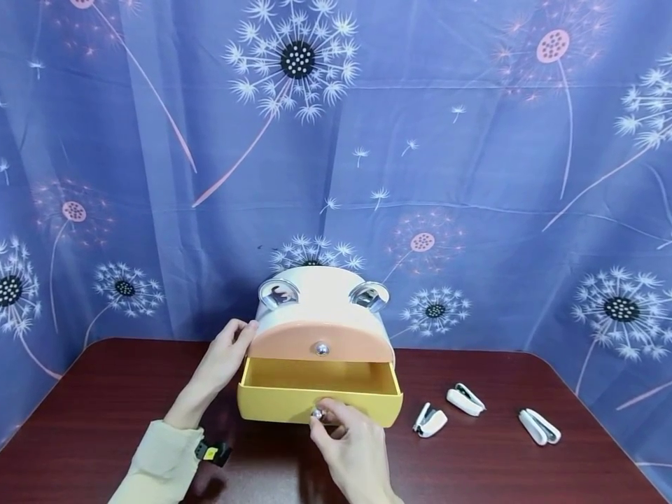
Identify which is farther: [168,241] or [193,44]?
[168,241]

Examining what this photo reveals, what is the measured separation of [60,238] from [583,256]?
3.167ft

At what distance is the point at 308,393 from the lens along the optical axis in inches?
17.80

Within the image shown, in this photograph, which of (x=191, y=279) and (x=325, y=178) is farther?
(x=191, y=279)

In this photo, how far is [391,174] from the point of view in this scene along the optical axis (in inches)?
21.43

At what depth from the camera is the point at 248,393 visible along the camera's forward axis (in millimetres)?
438

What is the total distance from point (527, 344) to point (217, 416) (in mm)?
684

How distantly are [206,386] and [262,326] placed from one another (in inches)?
4.59

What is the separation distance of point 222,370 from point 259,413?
0.091 metres

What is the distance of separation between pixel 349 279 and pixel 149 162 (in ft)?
1.279

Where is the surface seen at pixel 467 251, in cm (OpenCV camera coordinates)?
(23.9, -0.1, 63.5)

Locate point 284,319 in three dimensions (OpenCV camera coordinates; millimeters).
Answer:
(-95, 137, 600)

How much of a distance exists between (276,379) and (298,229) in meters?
0.281

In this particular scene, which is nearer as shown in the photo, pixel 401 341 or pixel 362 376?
pixel 362 376

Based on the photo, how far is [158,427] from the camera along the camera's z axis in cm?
38.2

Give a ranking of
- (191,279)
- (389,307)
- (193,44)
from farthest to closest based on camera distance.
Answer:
(389,307), (191,279), (193,44)

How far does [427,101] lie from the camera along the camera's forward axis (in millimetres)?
503

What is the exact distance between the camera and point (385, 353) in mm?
507

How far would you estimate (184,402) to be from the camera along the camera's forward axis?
0.407 metres

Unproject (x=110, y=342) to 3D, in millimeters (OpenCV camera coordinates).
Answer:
(-469, 210, 652)

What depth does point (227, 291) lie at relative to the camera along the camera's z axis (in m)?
0.640

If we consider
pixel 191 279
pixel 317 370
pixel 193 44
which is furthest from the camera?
pixel 191 279

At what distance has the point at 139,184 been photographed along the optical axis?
501mm
